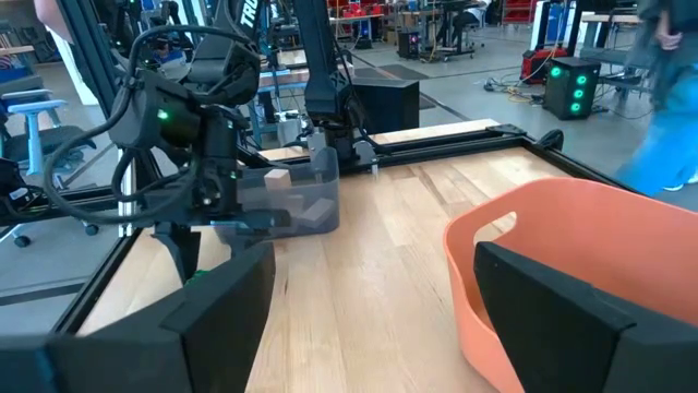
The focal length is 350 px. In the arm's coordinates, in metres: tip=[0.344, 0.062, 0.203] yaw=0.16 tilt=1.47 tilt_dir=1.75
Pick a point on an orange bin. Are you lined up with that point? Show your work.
Orange bin: at (612, 236)
Where the gripper would land if it went straight down: below the image
Error right in the image ≈ 0.218 m
Error up in the image ≈ 0.182 m
Image right, in the arm's axes = (cos(yaw), sin(yaw)) = (cos(0.16), sin(0.16)) = (0.987, 0.159)
Image up, in the arm's axes = (-sin(yaw), cos(yaw)) = (-0.159, 0.987)
Move = error right * image right + error up * image up = 0.218 * (0.987, 0.159) + 0.182 * (-0.159, 0.987) = (0.186, 0.214) m
New position = tip + move = (0.344, 0.062) + (0.186, 0.214) = (0.530, 0.276) m
Distance to move = sqrt(0.186^2 + 0.214^2) = 0.284 m
Lined up (within 0.02 m)? 0.284 >= 0.02, so no
